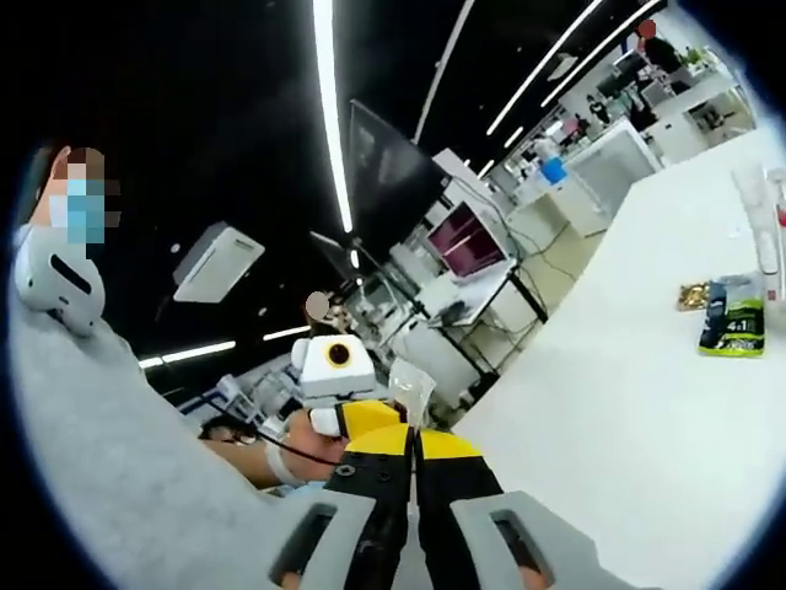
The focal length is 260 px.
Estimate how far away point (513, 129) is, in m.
4.231
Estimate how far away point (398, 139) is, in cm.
54.5
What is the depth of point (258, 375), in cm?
421.4
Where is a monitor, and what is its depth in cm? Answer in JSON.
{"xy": [462, 240], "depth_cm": 82.7}
